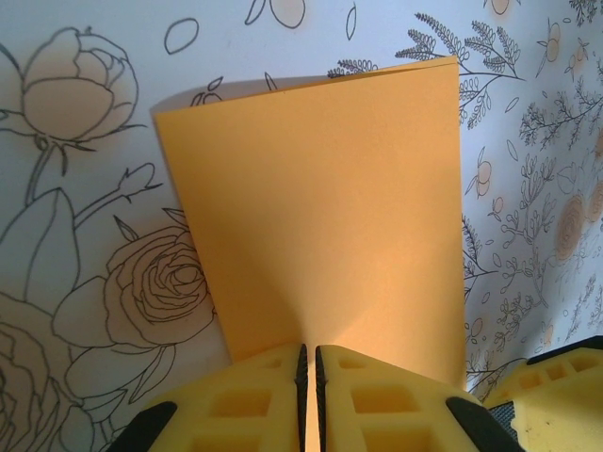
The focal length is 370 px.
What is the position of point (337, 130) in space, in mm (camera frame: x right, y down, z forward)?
(8, -24, 91)

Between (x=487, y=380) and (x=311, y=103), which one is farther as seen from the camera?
(x=487, y=380)

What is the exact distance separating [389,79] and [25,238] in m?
0.090

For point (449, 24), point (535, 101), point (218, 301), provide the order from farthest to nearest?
point (535, 101) → point (449, 24) → point (218, 301)

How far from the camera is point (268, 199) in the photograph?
0.084 m

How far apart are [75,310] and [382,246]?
7.9 centimetres

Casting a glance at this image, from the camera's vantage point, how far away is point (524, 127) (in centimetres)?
15.3

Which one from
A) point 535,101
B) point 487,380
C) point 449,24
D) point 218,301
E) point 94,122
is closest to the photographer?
point 94,122

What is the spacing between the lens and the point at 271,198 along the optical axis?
8.4cm

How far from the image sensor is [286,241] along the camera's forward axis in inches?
3.49

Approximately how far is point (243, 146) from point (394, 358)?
0.090 m

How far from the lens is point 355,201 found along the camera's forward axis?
0.326 ft

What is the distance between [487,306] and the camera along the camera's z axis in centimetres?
16.5

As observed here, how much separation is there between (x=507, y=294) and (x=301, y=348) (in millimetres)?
132

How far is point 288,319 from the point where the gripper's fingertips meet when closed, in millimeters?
12

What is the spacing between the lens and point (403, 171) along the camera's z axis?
0.109 metres

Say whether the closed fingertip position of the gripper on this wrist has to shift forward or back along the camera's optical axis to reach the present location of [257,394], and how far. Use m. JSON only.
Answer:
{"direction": "back", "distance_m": 0.024}

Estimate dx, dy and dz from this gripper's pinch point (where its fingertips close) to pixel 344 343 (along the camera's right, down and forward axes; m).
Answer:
(0.010, 0.000, 0.014)

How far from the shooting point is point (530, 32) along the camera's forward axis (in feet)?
0.464

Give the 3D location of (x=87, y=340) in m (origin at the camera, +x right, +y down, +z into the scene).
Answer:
(-0.041, 0.022, 0.069)

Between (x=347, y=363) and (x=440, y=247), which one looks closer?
(x=347, y=363)

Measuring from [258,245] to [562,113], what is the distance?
6.64 inches

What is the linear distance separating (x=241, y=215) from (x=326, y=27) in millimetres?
49

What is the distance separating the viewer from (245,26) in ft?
0.246

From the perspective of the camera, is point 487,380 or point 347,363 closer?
point 347,363

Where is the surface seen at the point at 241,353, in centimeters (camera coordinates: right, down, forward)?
(-1.5, 3.1, 8.9)

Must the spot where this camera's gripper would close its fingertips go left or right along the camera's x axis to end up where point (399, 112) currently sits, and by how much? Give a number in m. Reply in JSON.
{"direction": "right", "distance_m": 0.025}
